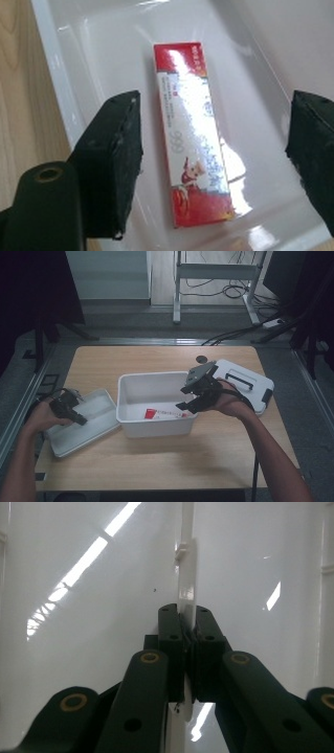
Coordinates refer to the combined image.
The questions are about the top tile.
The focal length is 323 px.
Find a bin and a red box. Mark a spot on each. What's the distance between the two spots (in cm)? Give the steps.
Bin: at (41, 31), depth: about 14.5 cm
Red box: at (192, 134), depth: about 24.0 cm
Gap in the image plane: about 9.1 cm
Depth gap = 24.0 - 14.5 = 9.5 cm
Total distance = sqrt(gap in the image plane^2 + depth gap^2) = sqrt(9.1^2 + 9.5^2) = 13.2 cm
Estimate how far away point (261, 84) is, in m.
0.288
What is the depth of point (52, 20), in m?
0.147
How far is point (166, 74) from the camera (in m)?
0.257
